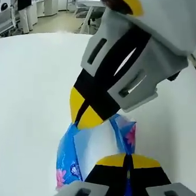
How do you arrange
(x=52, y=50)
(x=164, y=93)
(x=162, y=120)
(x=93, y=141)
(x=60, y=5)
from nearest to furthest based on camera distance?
(x=93, y=141) → (x=162, y=120) → (x=164, y=93) → (x=52, y=50) → (x=60, y=5)

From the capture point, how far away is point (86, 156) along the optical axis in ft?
0.41

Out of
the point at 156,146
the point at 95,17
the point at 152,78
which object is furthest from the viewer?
the point at 95,17

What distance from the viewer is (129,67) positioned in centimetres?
8.5

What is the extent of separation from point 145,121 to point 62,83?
0.19 metres

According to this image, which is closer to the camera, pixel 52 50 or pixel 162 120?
pixel 162 120

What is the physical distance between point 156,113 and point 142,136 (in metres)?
0.06

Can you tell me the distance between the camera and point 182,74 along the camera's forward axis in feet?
1.01

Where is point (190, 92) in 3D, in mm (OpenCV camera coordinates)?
(247, -15, 259)

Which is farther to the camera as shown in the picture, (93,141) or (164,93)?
(164,93)

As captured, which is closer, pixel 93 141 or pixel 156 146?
pixel 93 141

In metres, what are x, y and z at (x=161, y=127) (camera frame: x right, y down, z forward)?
(0.117, 0.057, 0.201)

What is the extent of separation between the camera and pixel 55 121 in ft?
0.69

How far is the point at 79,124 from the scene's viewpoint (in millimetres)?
132

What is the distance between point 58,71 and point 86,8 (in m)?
1.97

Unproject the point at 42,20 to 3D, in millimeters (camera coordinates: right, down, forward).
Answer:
(-1892, -2292, 2917)

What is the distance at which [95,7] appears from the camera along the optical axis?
1.50 m

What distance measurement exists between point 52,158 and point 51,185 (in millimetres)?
45

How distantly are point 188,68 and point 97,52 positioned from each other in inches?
15.75

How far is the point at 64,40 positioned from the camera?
41.4cm

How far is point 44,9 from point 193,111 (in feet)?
14.60

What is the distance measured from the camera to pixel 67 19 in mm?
2790

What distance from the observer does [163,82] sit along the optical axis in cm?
28.0
